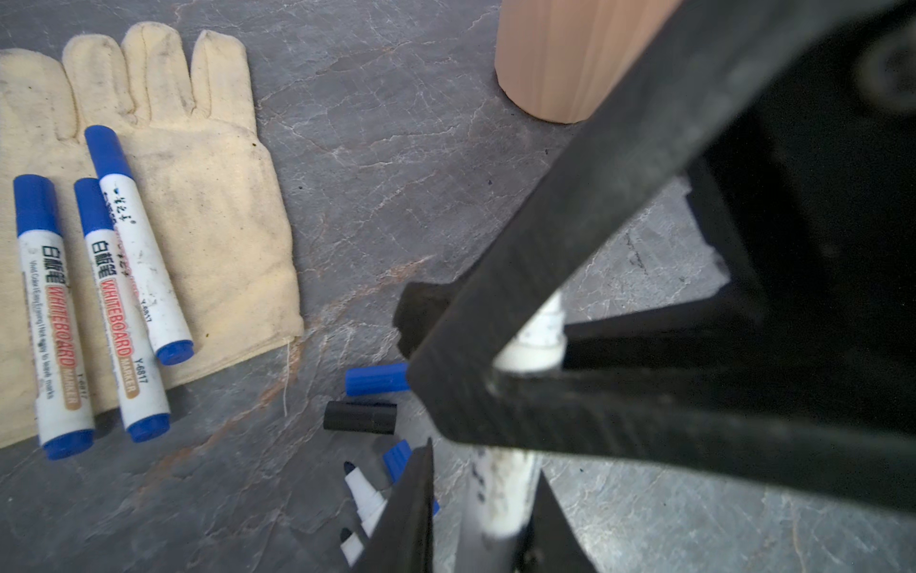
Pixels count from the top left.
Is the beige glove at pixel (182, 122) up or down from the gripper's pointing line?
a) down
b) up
b
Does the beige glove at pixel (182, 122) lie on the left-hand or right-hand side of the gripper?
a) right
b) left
b
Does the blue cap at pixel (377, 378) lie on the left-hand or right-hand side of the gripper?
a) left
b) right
a
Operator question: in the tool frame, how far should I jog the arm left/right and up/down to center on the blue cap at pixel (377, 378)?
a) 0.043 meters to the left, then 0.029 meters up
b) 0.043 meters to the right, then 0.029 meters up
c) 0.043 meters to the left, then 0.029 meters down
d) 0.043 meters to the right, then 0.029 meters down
c
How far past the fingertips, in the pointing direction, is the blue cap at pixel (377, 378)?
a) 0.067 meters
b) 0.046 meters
a
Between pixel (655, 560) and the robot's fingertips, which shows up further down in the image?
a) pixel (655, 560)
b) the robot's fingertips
a
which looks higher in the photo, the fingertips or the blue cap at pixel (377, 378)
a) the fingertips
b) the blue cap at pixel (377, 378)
b
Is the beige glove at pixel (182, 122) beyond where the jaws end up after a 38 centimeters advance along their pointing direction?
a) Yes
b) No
b
